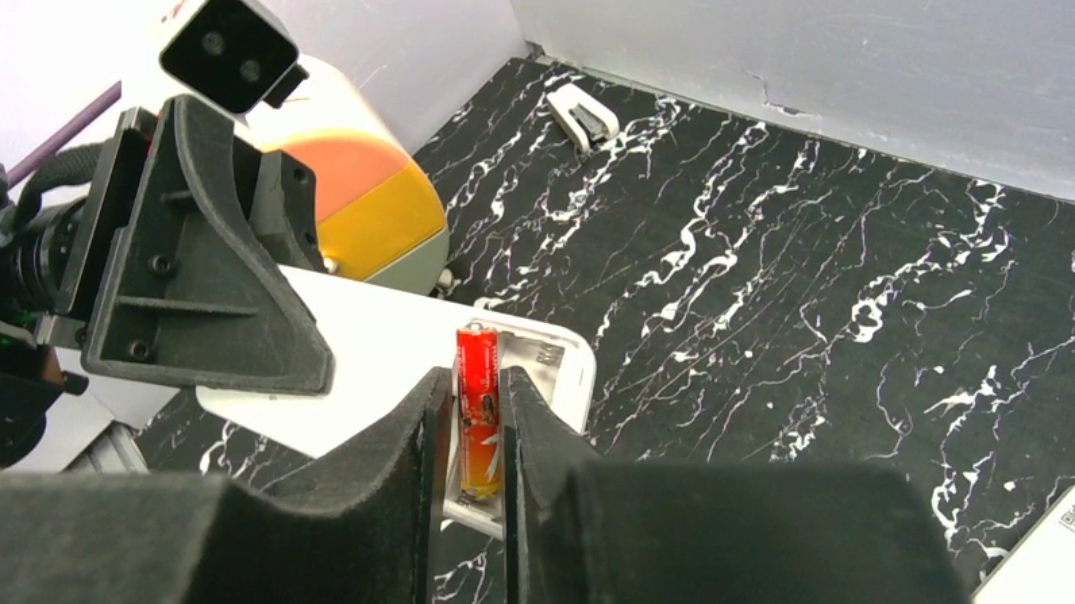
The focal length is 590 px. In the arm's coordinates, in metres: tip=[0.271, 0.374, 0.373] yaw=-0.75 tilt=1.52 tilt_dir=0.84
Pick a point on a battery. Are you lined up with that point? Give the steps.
Battery: pixel (476, 338)
Spot straight below the gripper: (472, 379)
Gap right in the image: about 0.006 m
Gap up in the image: about 0.003 m
Image right, in the arm's axes = (cos(yaw), sin(yaw)) = (cos(-0.75), sin(-0.75)) = (0.732, -0.682)
Image up, in the arm's axes = (-sin(yaw), cos(yaw)) = (0.682, 0.732)
Move = gap right * image right + gap up * image up = 0.006 * (0.732, -0.682) + 0.003 * (0.682, 0.732) = (0.006, -0.002) m
New position = tip + move = (0.271, 0.374) + (0.006, -0.002) = (0.277, 0.372) m
Distance to move = sqrt(0.006^2 + (-0.002)^2) = 0.006 m
Lined up (within 0.02 m)? 0.006 < 0.02, so yes
